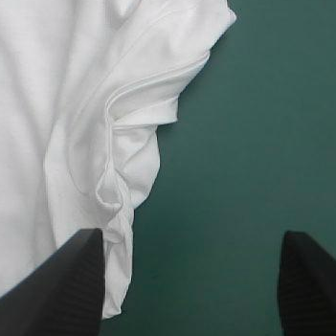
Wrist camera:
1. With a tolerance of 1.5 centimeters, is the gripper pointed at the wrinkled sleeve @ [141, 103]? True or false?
false
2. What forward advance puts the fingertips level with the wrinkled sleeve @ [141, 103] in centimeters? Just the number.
19.4
